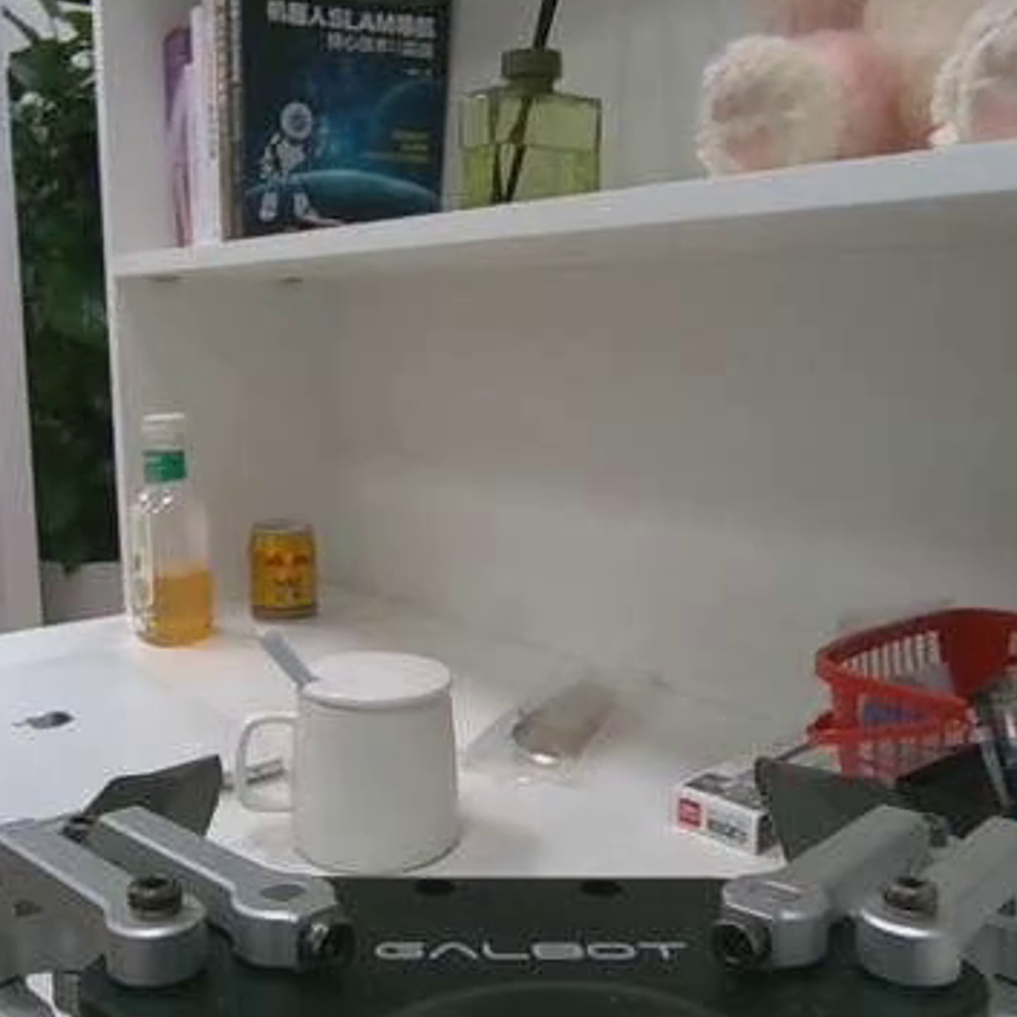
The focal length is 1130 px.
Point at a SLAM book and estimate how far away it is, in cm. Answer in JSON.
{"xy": [338, 108], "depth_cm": 97.1}
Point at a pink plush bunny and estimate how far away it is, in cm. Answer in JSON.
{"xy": [989, 21], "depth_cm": 42.4}
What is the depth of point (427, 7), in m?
0.977
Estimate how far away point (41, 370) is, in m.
2.539
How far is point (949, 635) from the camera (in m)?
0.644
